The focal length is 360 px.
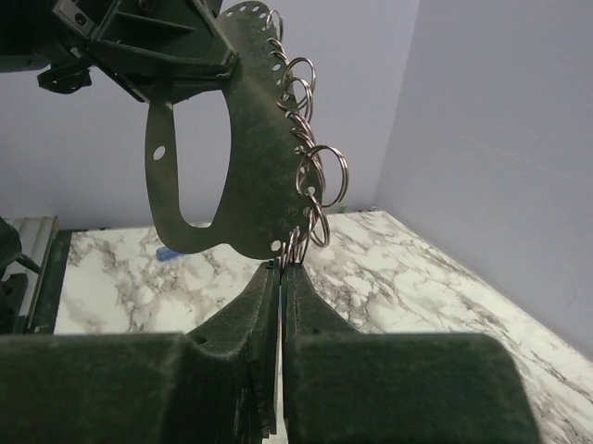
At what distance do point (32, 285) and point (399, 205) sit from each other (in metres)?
0.767

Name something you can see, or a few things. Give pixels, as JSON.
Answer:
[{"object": "keyring", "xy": [346, 174]}]

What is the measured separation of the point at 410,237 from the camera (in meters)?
0.836

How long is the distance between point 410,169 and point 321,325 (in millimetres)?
848

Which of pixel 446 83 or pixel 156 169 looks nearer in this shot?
pixel 156 169

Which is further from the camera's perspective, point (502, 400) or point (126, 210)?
point (126, 210)

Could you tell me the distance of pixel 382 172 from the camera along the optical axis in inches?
38.14

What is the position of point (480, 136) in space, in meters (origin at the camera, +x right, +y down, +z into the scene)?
(0.349, -0.170, 0.694)

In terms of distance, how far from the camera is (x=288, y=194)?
0.531 ft

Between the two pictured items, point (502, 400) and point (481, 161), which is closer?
point (502, 400)

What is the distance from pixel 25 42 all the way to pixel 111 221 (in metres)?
0.524

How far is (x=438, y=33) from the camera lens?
76.1 cm

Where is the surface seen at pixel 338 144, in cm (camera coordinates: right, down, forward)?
(9.5, -19.3, 87.8)

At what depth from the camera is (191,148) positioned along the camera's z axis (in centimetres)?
73.2

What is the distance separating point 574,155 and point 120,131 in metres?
0.763

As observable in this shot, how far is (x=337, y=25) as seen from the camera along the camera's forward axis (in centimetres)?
74.5

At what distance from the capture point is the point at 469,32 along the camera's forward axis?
2.284 feet

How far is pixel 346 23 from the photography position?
0.751 m
